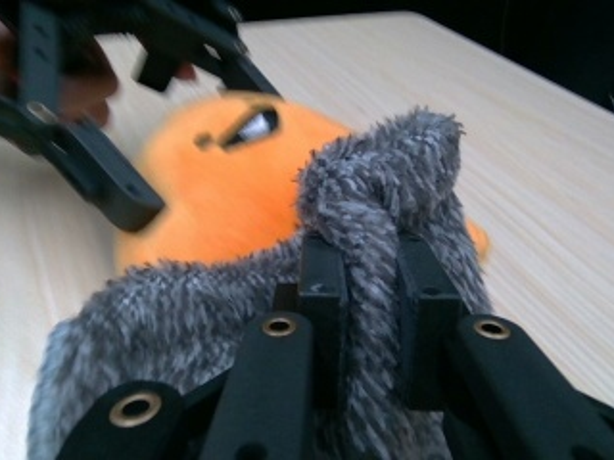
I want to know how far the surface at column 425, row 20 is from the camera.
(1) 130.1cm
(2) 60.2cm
(2) 60.2cm
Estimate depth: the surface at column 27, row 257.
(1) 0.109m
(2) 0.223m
(2) 0.223m
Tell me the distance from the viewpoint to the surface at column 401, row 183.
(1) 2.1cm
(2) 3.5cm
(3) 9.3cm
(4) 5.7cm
(3) 9.3cm
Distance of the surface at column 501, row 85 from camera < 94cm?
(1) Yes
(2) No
(1) Yes
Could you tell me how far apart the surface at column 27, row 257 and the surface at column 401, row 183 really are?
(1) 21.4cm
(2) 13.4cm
(1) 21.4cm
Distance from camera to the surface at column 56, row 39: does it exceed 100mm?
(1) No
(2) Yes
(2) Yes
